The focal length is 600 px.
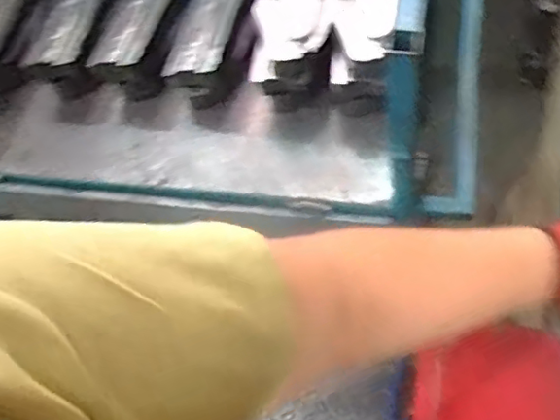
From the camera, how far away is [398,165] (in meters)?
1.10

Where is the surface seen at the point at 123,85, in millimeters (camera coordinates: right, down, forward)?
(-311, -255, 1256)

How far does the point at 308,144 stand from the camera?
1169 mm

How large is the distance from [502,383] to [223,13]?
3.153 feet

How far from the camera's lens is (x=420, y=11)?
27.88 inches

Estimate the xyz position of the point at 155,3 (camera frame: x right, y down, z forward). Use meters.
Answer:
(-0.270, -0.454, 1.336)

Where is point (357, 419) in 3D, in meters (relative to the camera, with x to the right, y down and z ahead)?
(0.172, 0.454, 1.333)

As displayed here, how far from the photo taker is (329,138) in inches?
45.94

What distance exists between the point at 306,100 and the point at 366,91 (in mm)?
143

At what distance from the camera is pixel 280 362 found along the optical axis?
291 millimetres

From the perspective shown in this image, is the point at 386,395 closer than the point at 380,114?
No

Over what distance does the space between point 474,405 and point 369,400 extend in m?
0.84

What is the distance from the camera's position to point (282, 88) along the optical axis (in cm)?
114.4

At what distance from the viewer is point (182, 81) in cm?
121.9

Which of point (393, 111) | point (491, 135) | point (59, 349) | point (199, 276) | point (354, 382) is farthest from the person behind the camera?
point (491, 135)

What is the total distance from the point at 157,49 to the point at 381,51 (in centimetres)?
48.4

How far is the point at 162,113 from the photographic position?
1271 millimetres

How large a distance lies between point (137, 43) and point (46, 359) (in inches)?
43.88

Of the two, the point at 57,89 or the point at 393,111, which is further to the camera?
the point at 57,89

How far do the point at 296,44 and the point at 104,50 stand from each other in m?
0.40

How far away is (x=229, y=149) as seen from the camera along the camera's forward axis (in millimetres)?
1211

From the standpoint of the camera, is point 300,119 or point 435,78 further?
point 435,78

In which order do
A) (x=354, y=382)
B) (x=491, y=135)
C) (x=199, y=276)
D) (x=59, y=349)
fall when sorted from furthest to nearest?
(x=491, y=135) → (x=354, y=382) → (x=199, y=276) → (x=59, y=349)
